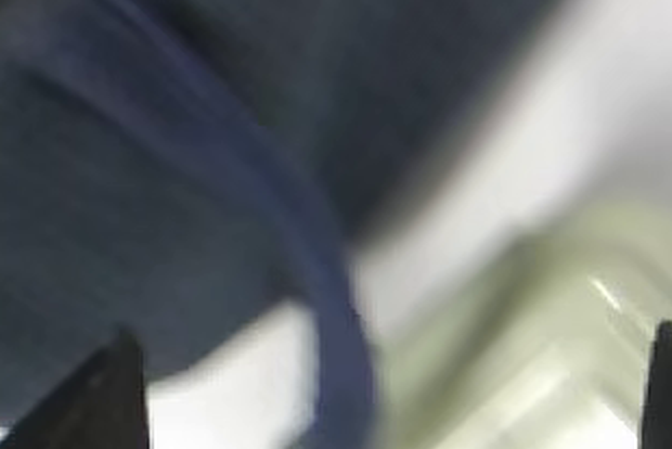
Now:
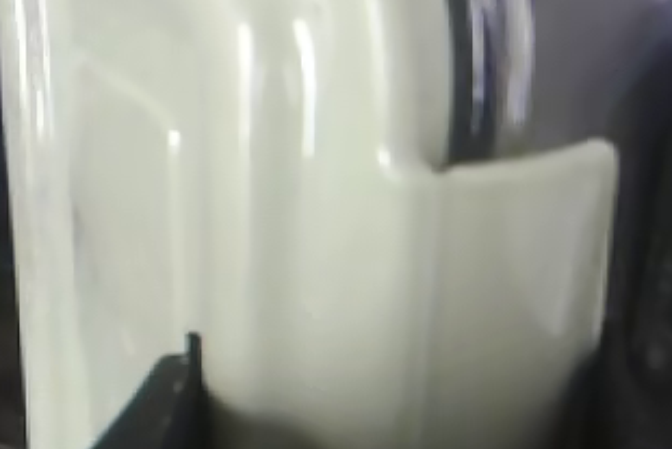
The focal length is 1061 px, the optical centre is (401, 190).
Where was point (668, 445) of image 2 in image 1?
on the gripper
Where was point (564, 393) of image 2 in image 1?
on the gripper
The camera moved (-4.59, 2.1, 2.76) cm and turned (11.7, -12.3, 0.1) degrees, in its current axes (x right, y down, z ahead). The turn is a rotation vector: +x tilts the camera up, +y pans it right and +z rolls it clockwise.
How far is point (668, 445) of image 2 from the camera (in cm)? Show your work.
Match in image 1: it moves with the camera, so can't triangulate
Depth ≈ 9.2 cm
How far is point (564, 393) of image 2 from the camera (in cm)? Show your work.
Match in image 1: it moves with the camera, so can't triangulate
Depth ≈ 10.1 cm
